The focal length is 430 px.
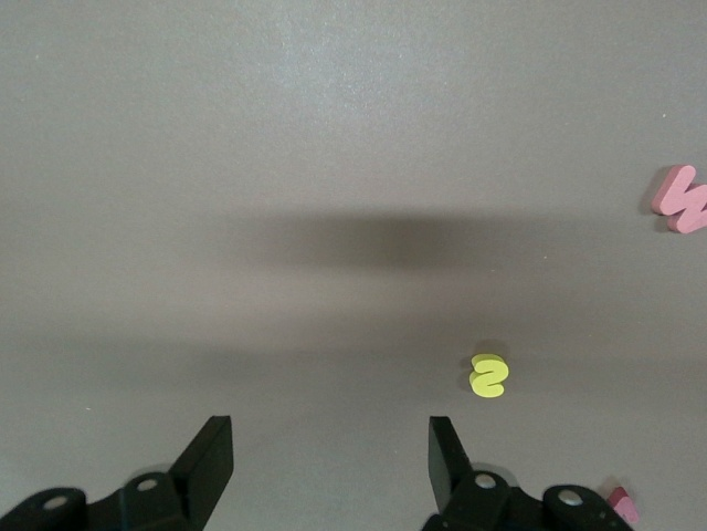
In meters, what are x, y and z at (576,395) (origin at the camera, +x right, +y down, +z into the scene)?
(0.131, 0.074, 0.253)

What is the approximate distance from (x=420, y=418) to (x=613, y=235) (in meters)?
0.151

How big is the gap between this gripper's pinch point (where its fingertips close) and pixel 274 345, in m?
0.095

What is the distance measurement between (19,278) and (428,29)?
0.259 metres

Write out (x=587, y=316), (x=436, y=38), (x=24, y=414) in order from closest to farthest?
(x=436, y=38), (x=587, y=316), (x=24, y=414)

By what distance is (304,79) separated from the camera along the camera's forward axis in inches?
8.20

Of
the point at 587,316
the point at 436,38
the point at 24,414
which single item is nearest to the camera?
the point at 436,38

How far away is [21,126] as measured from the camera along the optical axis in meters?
0.219

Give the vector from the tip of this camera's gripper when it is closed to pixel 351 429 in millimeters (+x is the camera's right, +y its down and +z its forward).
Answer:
(7, 36, 100)

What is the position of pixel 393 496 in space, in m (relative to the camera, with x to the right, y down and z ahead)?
(0.024, 0.147, 0.278)

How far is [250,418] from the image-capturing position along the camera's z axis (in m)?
0.264

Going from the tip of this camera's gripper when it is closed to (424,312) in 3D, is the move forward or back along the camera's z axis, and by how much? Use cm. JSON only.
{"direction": "forward", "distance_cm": 7.7}

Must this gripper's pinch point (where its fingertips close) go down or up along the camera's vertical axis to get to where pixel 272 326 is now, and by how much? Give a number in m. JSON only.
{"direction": "up", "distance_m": 0.030}

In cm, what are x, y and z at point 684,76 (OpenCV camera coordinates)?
(15.6, -9.2, 20.3)

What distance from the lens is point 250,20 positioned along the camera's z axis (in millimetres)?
202

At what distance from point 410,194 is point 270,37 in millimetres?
102

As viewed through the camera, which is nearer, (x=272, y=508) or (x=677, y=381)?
(x=677, y=381)

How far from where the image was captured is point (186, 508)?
0.115 meters

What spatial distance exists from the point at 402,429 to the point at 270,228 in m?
0.146

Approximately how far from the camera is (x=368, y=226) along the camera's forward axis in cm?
22.8

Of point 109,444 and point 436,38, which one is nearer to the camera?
point 436,38

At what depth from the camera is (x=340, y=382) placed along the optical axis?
0.837 feet

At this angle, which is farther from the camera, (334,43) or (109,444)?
(109,444)

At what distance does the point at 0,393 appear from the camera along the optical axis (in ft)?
0.869

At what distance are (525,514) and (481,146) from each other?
166 millimetres

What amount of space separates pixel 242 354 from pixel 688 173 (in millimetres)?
254

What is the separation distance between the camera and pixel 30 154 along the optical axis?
0.730 feet
